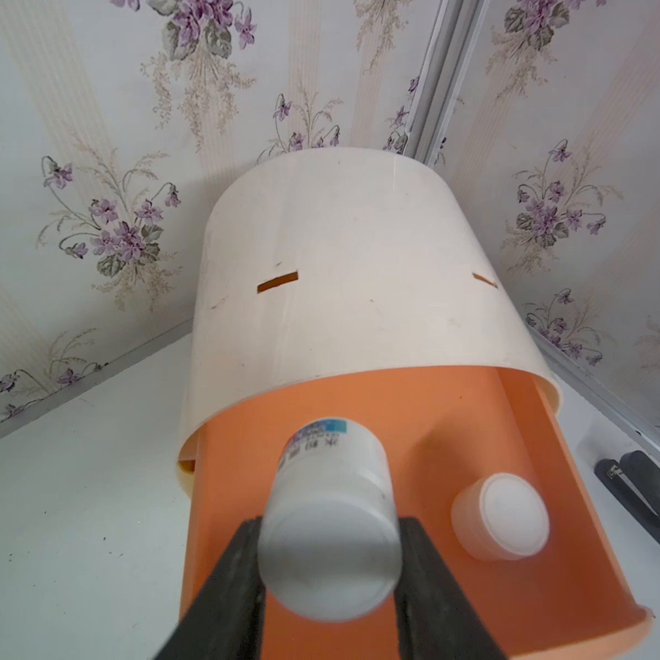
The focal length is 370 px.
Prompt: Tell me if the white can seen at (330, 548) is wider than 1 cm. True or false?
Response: True

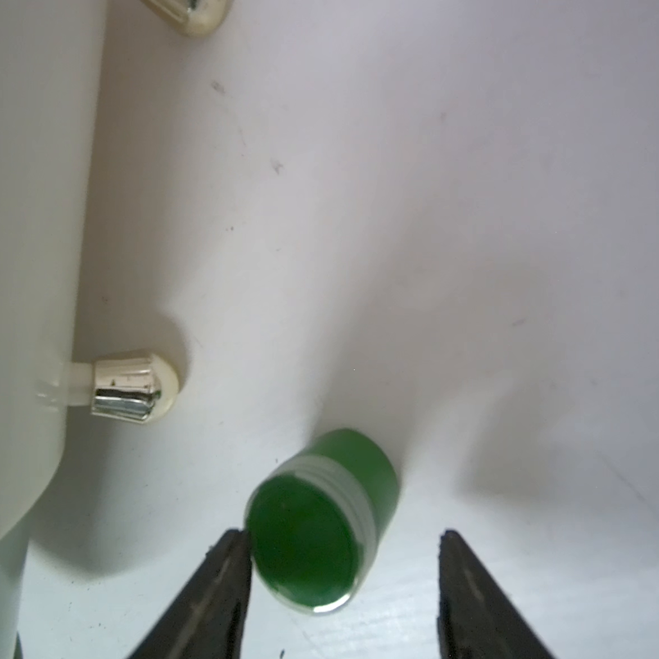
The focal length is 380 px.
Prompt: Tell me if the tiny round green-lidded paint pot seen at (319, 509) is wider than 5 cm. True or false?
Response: False

